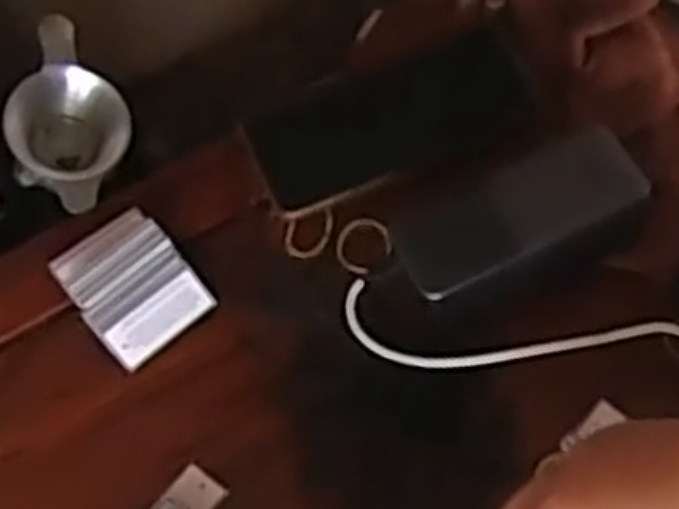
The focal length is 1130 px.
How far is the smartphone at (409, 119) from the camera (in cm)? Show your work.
Edge pixels: (260, 174), (525, 71)
Actual span parallel to the image plane ≈ 16.7 cm
Apparent span = sqrt((525 - 260)^2 + (174 - 71)^2) = 284 px
Depth = focal length * actual span / apparent span = 1130 * 16.7 / 284 = 66.4 cm
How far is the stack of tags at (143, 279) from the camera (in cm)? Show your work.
Edge pixels: (91, 234), (172, 341)
Actual span parallel to the image plane ≈ 7.3 cm
Apparent span = sqrt((172 - 91)^2 + (341 - 234)^2) = 134 px
Depth = focal length * actual span / apparent span = 1130 * 7.3 / 134 = 61.6 cm
